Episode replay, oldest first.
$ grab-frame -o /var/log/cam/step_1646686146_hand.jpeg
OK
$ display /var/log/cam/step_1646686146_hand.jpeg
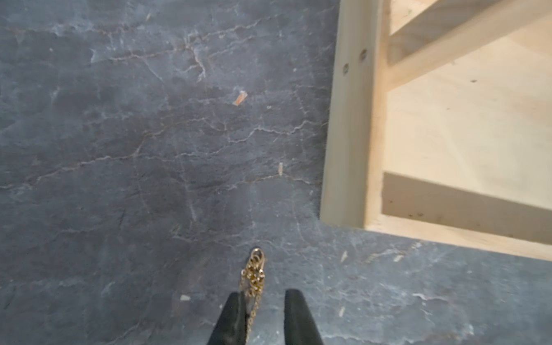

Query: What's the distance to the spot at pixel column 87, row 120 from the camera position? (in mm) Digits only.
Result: 114
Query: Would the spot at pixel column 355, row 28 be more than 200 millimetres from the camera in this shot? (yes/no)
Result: no
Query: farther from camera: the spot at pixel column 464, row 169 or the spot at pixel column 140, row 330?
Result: spot at pixel column 464, row 169
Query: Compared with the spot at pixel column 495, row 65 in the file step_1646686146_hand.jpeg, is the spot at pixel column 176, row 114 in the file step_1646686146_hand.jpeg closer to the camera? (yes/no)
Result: yes
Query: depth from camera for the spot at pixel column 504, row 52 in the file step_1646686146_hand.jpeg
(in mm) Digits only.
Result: 204
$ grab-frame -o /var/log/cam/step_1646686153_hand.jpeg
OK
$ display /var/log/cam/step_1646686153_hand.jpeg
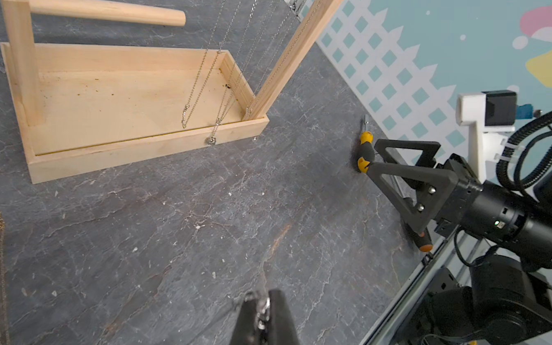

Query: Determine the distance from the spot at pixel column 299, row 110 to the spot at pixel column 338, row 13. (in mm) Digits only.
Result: 405
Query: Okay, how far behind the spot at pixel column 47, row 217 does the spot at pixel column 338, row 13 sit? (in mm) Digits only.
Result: 526
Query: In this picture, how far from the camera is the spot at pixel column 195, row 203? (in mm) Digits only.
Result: 346
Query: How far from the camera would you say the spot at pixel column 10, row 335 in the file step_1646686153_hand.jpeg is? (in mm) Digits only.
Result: 212
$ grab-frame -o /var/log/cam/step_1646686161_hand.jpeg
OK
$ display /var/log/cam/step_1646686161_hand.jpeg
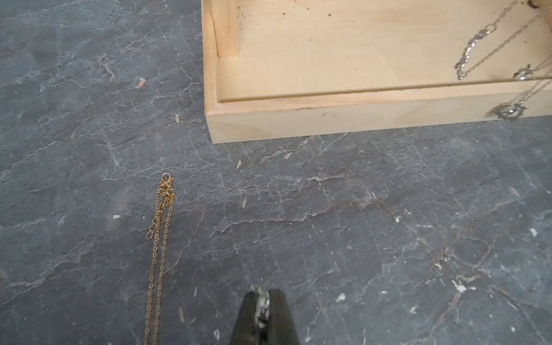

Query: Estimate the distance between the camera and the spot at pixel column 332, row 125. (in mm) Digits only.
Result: 185
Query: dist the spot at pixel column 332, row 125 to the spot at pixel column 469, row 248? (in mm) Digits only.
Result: 110
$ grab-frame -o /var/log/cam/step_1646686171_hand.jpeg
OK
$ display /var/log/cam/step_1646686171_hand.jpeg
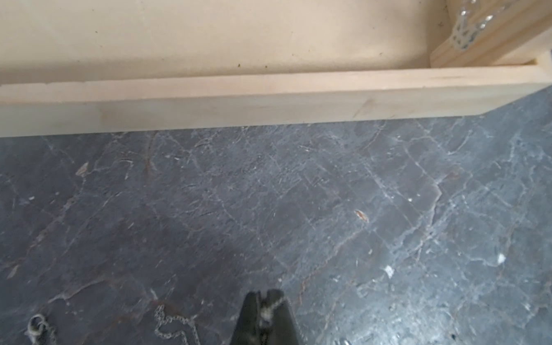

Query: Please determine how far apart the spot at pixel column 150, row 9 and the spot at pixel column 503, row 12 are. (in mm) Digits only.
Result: 151
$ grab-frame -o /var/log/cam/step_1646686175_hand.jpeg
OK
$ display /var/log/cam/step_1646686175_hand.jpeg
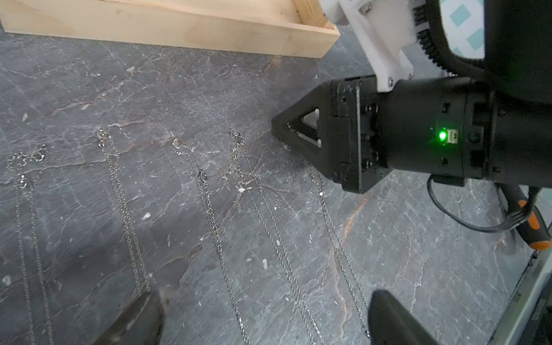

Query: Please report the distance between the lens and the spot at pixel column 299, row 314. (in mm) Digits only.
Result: 206
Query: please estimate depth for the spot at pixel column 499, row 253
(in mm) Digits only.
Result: 364
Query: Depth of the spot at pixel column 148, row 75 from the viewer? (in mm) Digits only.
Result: 217
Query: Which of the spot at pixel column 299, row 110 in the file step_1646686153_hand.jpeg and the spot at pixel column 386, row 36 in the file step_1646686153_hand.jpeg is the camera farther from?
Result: spot at pixel column 386, row 36 in the file step_1646686153_hand.jpeg
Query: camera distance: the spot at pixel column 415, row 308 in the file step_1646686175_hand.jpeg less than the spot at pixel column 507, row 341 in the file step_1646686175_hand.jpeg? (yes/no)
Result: yes
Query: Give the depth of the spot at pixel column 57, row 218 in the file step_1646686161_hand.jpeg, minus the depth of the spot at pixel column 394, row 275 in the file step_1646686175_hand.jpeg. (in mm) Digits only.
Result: -105
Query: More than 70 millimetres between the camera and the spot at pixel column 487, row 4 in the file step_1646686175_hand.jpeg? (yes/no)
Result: yes
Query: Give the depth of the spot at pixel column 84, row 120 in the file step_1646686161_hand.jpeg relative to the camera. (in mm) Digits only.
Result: 179
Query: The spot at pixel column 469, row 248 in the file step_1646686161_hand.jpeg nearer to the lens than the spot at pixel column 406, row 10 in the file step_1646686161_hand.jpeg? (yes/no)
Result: yes
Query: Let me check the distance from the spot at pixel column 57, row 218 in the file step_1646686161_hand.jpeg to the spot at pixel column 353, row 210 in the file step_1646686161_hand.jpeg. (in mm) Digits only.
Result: 181
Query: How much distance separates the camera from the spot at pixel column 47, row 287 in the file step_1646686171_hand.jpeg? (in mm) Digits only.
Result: 114
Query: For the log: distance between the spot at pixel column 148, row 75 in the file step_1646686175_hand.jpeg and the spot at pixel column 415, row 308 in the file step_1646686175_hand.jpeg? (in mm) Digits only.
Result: 298
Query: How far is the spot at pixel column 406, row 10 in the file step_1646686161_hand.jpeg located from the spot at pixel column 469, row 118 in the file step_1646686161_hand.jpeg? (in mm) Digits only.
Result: 103
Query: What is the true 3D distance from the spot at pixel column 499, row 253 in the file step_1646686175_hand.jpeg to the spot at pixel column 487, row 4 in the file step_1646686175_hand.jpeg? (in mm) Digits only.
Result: 355
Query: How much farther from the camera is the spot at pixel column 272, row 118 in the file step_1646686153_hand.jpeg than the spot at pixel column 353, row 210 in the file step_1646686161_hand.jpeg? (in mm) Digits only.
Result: 322
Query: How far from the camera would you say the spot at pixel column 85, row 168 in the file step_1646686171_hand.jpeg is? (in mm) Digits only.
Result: 122
